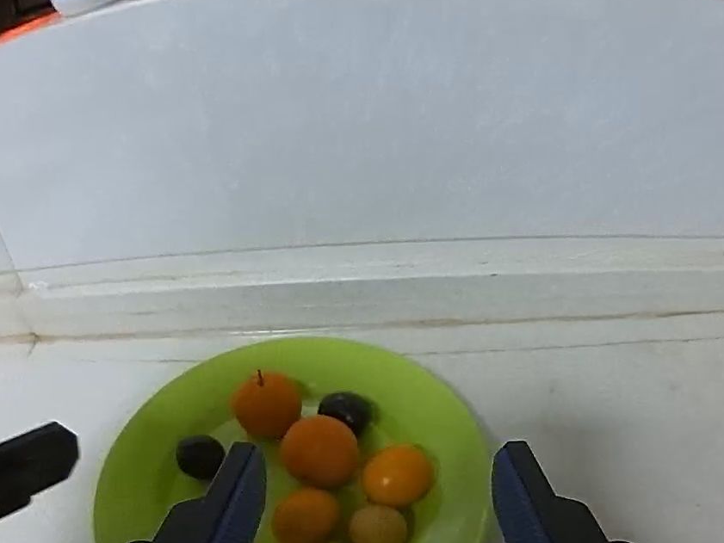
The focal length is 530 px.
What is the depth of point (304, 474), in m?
0.257
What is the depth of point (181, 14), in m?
0.257
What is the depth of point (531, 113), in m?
0.296
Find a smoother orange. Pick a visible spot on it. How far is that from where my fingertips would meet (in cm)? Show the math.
Where the fingertips would meet: pixel (383, 455), depth ≈ 12.9 cm
Smoother orange: pixel (320, 454), depth ≈ 25.5 cm
Forward = object depth - fingertip depth = 25.5 - 12.9 = 12.6 cm
Right of the fingertips ≈ -3.0 cm
Down from the fingertips ≈ 3.5 cm
Distance = √(forward² + right² + down²) = √(12.6² + (-3.0)² + 3.5²) = 13.4 cm
